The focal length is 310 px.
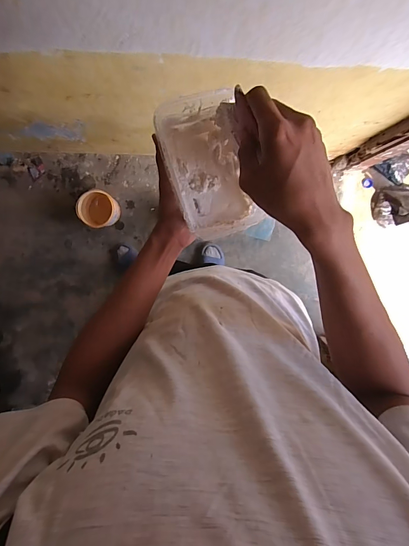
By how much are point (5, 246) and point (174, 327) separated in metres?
1.427

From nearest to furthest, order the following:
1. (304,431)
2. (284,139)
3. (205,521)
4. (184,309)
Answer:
(205,521)
(304,431)
(284,139)
(184,309)

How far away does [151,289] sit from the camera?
0.431 m

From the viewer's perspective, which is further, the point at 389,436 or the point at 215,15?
the point at 215,15

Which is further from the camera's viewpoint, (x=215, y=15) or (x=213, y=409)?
(x=215, y=15)

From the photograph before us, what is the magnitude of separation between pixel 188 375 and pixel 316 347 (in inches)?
9.61

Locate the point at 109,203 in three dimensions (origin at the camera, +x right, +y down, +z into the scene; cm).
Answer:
(-42.0, -30.2, 131.0)

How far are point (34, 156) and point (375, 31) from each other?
4.555 ft

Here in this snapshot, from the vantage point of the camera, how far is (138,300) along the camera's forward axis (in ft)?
1.382

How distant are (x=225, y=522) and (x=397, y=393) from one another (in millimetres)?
264

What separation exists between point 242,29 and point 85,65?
1.176 ft

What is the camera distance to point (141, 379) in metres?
0.313

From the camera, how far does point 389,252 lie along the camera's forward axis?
59.18 inches

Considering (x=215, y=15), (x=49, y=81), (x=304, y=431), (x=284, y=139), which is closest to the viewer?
(x=304, y=431)

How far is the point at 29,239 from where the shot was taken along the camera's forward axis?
1434 millimetres

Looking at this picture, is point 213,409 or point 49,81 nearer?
point 213,409

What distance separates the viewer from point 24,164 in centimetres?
138.4

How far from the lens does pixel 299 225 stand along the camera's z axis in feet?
0.997

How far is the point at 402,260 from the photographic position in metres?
1.491

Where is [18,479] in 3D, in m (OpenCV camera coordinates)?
(-0.145, 0.160, 0.227)

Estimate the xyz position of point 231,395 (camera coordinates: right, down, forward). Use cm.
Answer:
(2.2, 10.6, 26.8)

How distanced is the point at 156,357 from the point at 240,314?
0.411 feet

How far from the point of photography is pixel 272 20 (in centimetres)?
53.4
